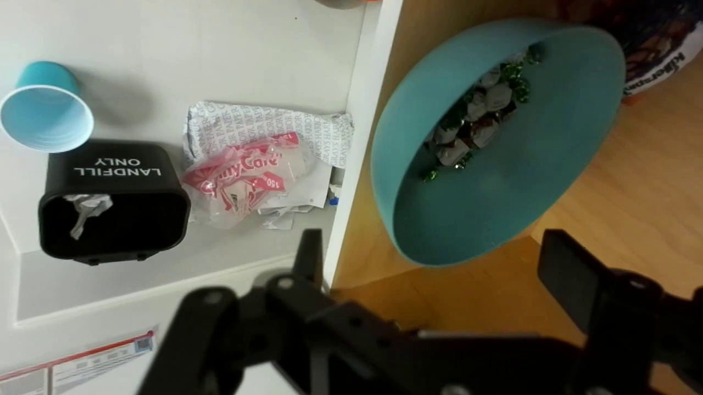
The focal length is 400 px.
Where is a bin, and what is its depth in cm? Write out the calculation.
Location: (117, 164)
Edges: (114, 140), (114, 261)
Size in pixels = 261 - 140 = 121 px
True size ≈ 20.0 cm
Depth = focal length × true size / size in pixels = 400 × 20.0 / 121 = 66.1 cm
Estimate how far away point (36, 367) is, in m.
0.600
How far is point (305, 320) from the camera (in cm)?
9.6
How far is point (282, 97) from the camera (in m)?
0.791
